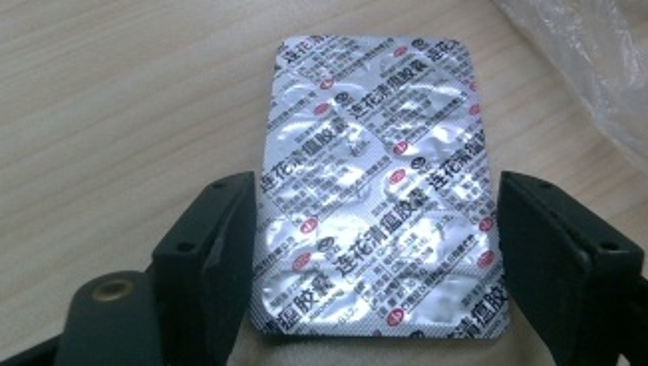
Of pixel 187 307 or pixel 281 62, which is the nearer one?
pixel 187 307

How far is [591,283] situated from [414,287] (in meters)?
0.031

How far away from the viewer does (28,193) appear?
0.390 ft

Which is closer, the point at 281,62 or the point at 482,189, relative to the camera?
the point at 482,189

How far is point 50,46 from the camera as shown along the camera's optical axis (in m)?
0.143

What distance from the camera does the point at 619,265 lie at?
63mm

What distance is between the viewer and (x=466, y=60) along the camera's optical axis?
111 millimetres

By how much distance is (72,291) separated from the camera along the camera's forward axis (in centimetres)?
10.7

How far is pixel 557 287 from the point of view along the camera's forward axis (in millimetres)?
71

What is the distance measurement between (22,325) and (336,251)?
0.256ft

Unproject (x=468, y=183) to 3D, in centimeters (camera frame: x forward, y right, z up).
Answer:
(9.3, 3.2, 0.0)

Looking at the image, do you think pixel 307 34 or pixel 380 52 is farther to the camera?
pixel 307 34

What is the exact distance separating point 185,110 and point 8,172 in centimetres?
5.1

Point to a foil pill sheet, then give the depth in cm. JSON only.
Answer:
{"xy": [376, 185], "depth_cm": 9.4}

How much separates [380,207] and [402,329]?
0.028m

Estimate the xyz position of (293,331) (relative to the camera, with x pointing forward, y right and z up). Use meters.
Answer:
(0.096, -0.007, -0.033)

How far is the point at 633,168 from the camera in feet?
0.390

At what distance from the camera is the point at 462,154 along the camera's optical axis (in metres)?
0.096
